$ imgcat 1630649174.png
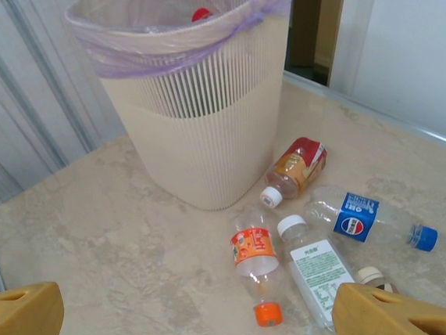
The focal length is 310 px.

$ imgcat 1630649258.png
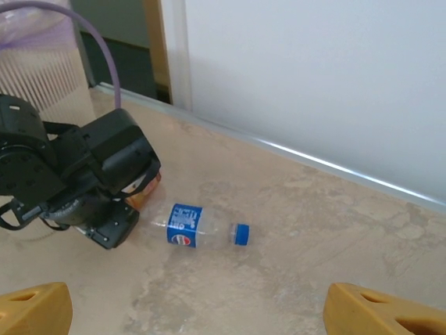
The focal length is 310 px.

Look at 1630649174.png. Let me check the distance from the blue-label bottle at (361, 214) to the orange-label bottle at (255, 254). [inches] 5.9
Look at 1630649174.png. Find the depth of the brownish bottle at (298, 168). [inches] 18.6
